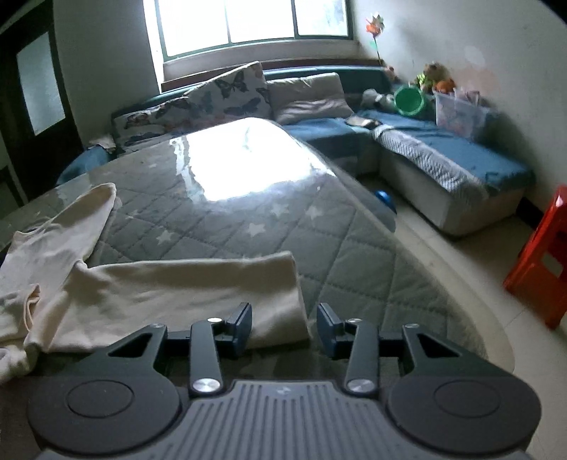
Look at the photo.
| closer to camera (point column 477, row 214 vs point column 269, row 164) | point column 269, row 164 |
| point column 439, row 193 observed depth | 110 centimetres |
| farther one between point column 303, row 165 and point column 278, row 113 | point column 278, row 113 |
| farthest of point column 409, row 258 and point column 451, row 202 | point column 451, row 202 |
